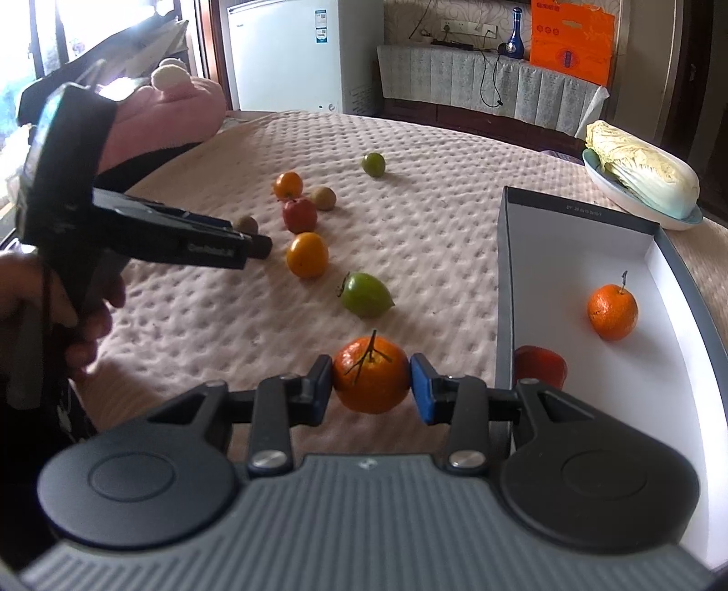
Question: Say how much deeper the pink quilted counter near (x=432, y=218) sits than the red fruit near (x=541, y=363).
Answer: 6.2 inches

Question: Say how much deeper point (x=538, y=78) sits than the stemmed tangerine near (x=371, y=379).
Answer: 44.2 inches

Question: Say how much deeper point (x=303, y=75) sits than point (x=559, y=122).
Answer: 11.2 inches

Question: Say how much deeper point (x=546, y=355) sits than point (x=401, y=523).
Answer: 4.5 inches

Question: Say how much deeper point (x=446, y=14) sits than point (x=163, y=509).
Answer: 59.8 inches

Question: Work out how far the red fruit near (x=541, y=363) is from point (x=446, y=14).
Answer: 87.2 inches

